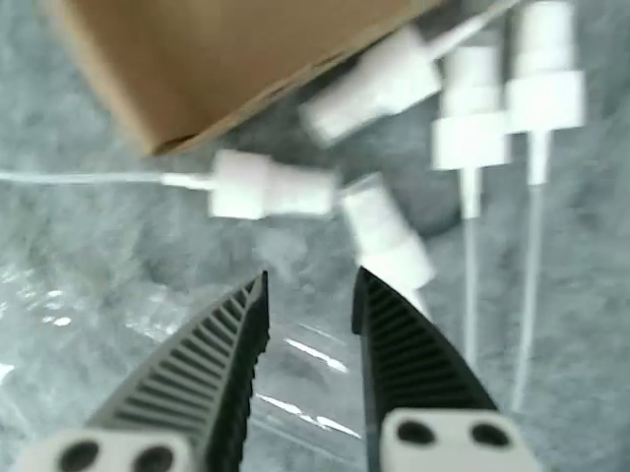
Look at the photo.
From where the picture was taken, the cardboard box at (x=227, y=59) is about 0.14 meters away.
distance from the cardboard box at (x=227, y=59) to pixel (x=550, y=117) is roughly 0.10 meters
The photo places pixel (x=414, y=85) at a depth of 0.13 meters.
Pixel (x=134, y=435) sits 0.07 meters from the camera.
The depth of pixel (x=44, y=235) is 0.16 meters.
